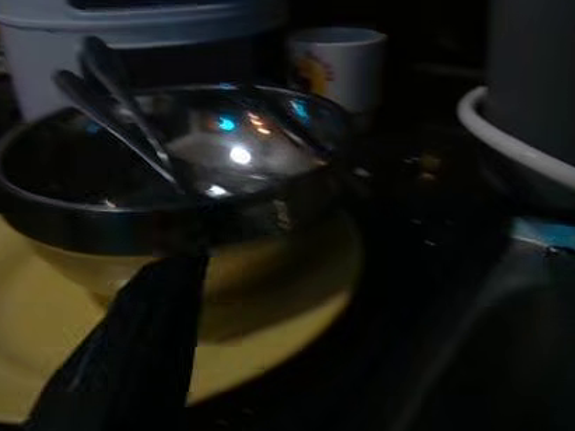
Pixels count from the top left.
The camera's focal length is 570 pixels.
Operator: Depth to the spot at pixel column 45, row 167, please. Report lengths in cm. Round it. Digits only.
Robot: 28
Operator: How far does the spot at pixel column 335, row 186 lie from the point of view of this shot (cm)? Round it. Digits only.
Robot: 25
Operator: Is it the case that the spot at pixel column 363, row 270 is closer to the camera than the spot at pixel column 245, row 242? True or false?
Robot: False.
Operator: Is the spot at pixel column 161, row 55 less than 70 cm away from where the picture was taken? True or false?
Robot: True.
